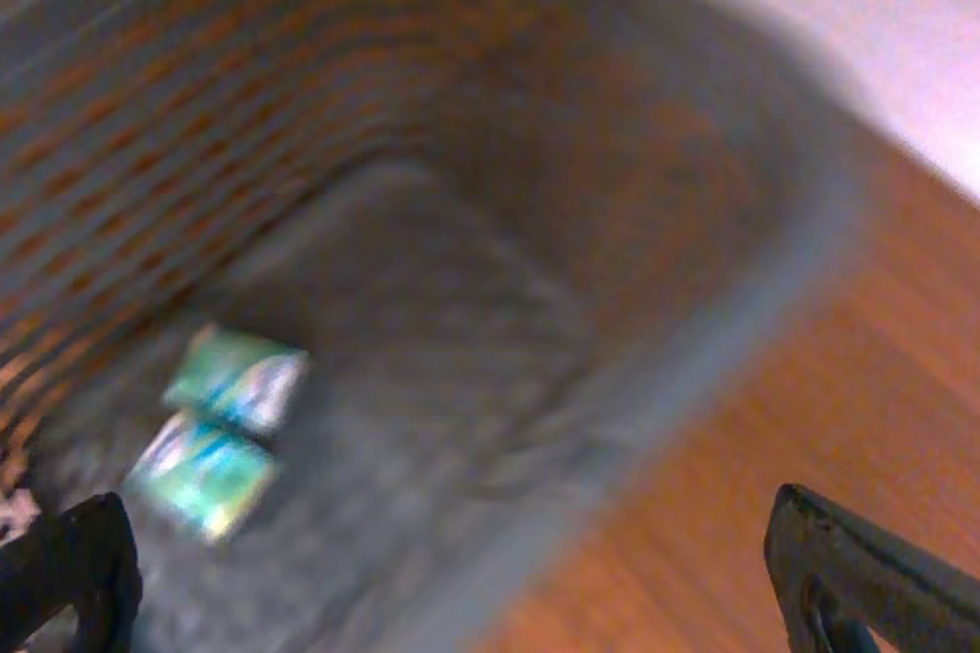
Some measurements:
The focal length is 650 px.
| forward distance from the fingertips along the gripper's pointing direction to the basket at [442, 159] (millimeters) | 423 |
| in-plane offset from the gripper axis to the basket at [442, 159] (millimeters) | left 11, down 50 |
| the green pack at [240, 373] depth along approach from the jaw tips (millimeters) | 292 |
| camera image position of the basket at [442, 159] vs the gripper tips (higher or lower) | higher |
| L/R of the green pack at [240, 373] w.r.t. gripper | left |
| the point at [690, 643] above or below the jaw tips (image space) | below |
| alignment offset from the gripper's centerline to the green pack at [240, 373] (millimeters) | left 144, down 161 |
